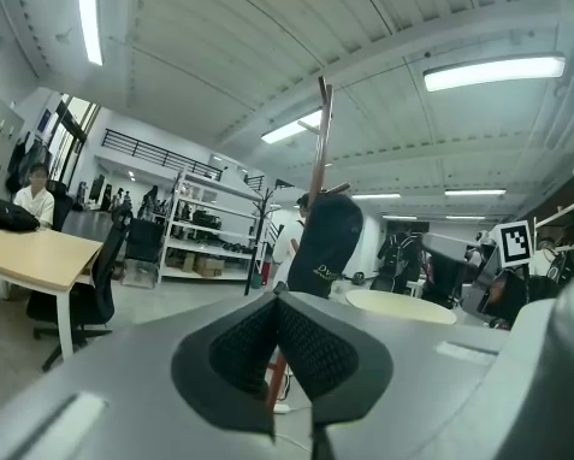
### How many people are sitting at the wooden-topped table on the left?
One person

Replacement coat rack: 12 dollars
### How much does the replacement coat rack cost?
The replacement coat rack costs 12 dollars.

### How much is the distance from the cap near 325,247 to the spot at pixel 247,119, in meters?
2.77 metres

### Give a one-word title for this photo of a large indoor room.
Workspace

### The spot at pixel 380,188 vs the spot at pixel 296,112, which is nearer the lens?
The spot at pixel 296,112

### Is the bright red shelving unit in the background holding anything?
Yes, but the shelving unit is white.

### Of the spot at pixel 218,123 and the cap near 325,247, which sits deeper in the scene?
The spot at pixel 218,123

